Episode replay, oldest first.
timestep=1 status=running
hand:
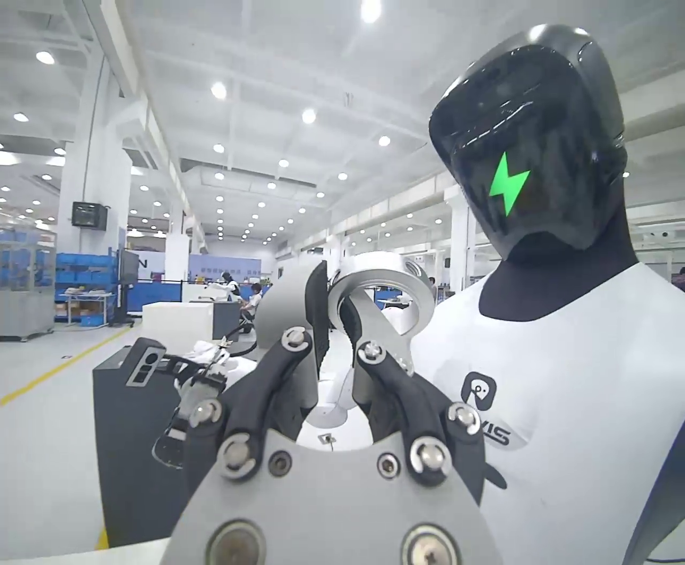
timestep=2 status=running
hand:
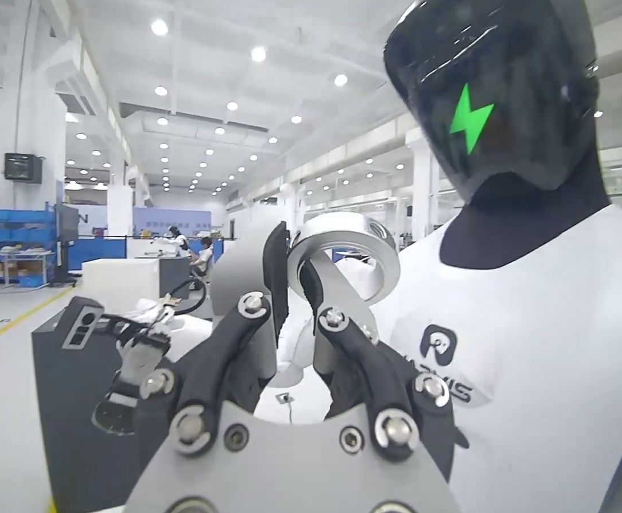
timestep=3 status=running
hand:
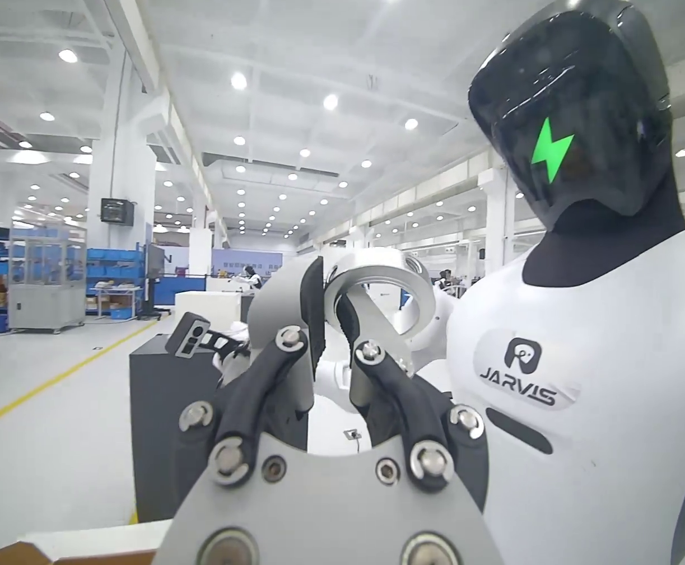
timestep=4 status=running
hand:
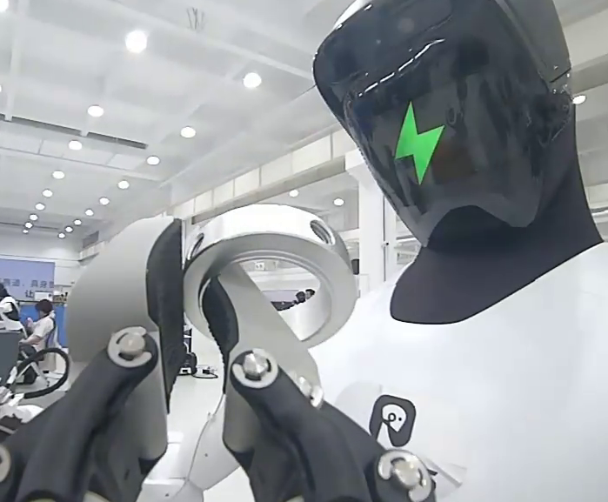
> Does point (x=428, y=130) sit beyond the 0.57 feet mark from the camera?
Yes.
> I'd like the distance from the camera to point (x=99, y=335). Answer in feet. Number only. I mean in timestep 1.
15.3
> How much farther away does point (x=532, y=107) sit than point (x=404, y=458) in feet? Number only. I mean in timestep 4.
0.8
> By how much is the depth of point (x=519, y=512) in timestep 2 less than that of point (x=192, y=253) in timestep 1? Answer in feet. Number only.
23.4
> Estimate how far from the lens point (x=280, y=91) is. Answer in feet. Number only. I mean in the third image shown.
16.6
